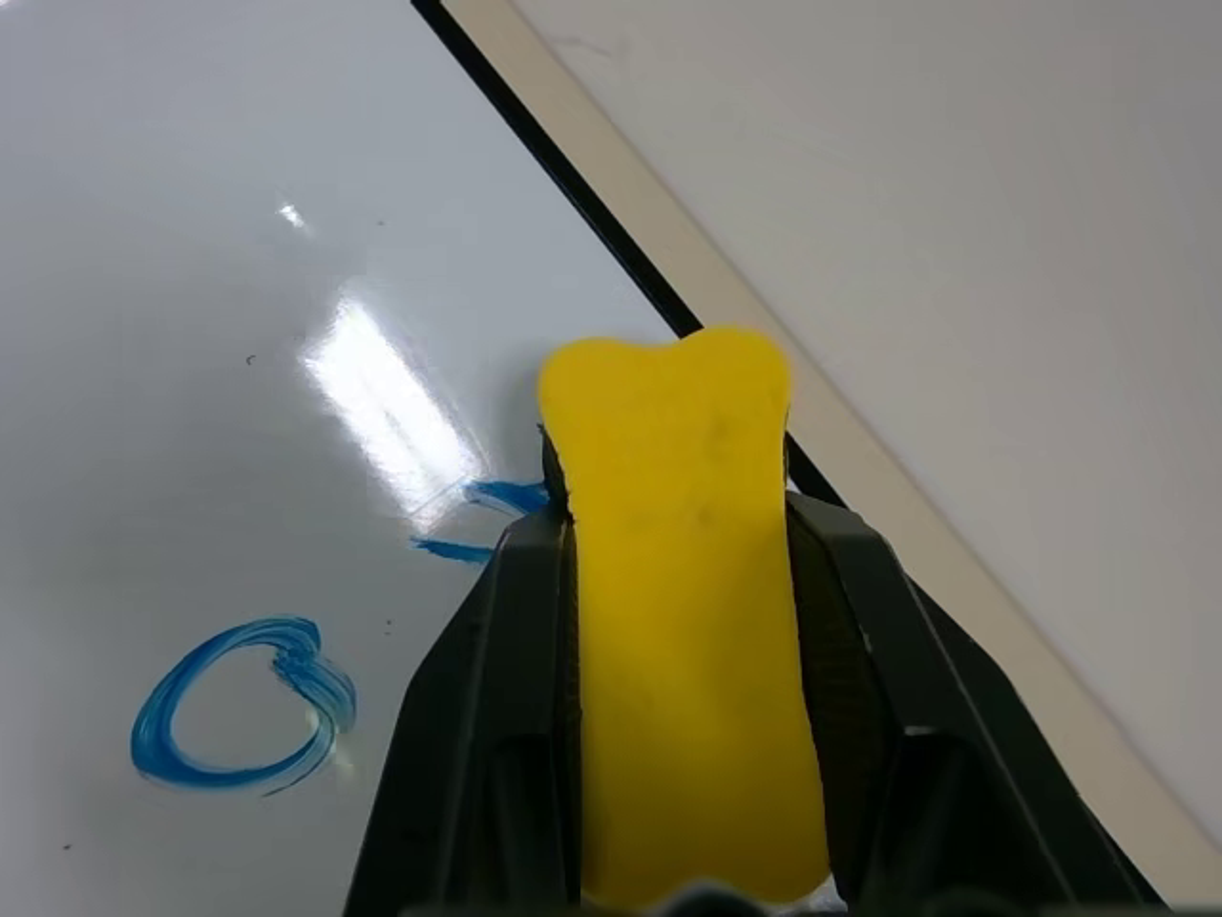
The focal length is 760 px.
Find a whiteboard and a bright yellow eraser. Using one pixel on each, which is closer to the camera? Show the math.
Whiteboard: at (256, 425), depth: about 10.6 cm
Bright yellow eraser: at (701, 788), depth: about 7.6 cm
Compare the depths: 7.6 < 10.6
Closer: bright yellow eraser
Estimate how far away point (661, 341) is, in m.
0.12
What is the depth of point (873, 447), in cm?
12.0
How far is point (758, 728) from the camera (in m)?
0.08
